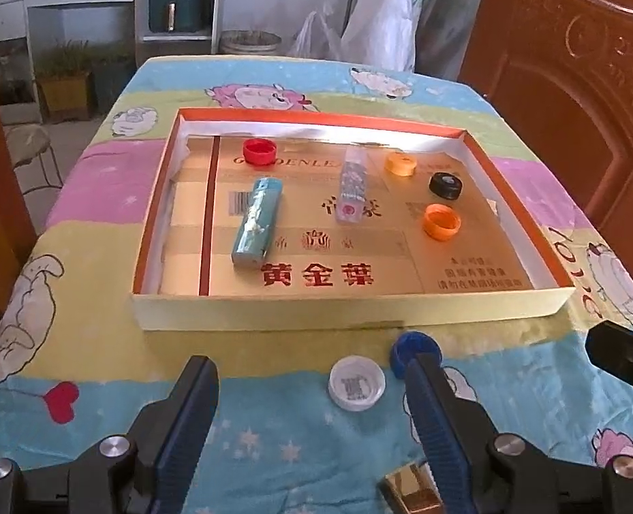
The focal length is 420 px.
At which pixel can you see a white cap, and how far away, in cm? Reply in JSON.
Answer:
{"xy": [357, 382], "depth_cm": 21.9}

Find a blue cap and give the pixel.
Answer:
[411, 348]

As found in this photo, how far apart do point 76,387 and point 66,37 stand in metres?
2.03

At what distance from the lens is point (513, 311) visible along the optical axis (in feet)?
0.88

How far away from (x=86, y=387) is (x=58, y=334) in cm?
4.1

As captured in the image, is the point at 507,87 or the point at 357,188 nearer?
the point at 357,188

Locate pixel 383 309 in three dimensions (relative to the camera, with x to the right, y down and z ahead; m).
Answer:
(0.040, 0.031, 0.242)

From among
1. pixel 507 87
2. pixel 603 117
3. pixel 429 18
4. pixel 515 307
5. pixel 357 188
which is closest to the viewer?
pixel 515 307

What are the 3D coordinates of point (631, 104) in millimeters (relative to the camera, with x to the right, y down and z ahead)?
(541, -261, 531)

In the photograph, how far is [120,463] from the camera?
0.07 metres

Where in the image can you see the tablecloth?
(101, 434)

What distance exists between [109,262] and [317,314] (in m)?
0.14

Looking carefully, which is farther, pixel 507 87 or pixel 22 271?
pixel 507 87

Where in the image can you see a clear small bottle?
(353, 183)

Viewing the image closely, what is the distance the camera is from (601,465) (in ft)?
0.65

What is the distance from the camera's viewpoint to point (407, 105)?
52.2 centimetres

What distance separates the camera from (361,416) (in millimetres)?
213

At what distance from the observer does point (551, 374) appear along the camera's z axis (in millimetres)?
247

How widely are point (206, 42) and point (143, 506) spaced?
1801mm

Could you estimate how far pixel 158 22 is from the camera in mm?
1449

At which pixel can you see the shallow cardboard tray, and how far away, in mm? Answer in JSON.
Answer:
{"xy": [353, 314], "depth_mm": 242}

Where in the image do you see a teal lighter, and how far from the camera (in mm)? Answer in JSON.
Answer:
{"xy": [256, 222], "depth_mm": 287}

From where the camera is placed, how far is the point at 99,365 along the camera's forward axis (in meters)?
0.21
